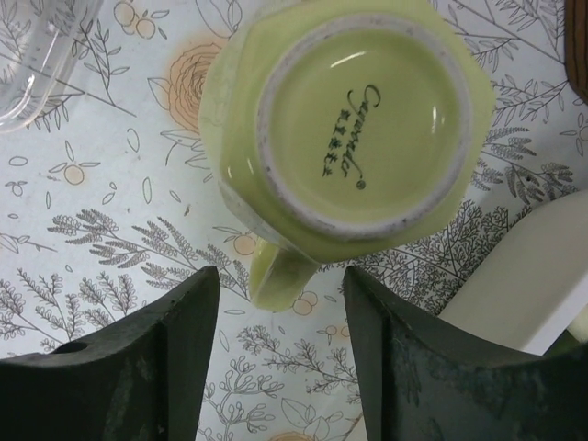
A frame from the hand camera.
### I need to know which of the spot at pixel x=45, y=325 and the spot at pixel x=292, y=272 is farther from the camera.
the spot at pixel x=45, y=325

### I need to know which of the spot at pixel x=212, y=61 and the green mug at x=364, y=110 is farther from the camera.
the spot at pixel x=212, y=61

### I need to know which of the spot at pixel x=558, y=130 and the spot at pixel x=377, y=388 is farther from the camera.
the spot at pixel x=558, y=130

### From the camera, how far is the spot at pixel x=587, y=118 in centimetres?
21.0 centimetres

